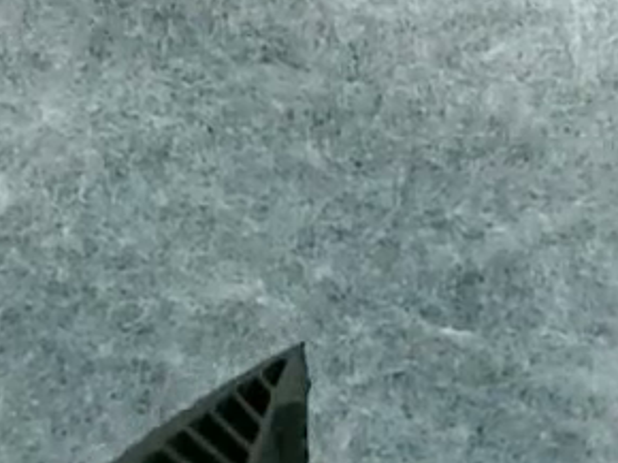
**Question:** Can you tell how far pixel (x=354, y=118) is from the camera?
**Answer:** 184mm

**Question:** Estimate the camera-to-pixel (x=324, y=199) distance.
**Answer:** 181mm

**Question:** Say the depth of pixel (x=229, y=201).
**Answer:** 182mm

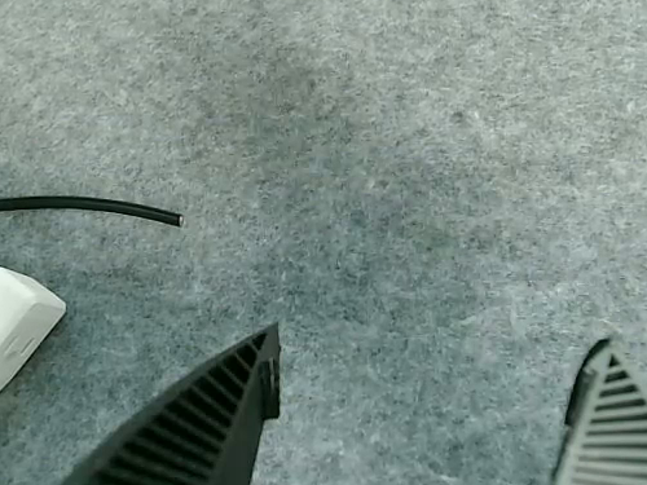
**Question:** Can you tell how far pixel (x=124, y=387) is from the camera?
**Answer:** 208mm

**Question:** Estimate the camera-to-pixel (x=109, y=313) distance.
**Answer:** 220mm

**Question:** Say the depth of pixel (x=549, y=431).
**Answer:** 194mm

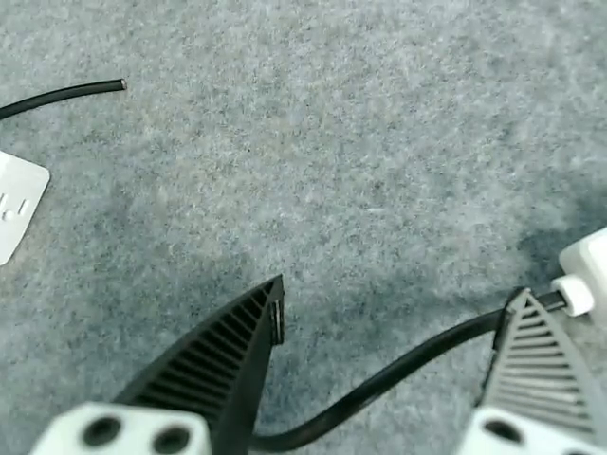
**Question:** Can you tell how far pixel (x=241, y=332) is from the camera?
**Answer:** 108mm

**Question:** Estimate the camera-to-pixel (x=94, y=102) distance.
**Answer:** 210mm

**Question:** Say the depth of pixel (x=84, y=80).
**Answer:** 217mm

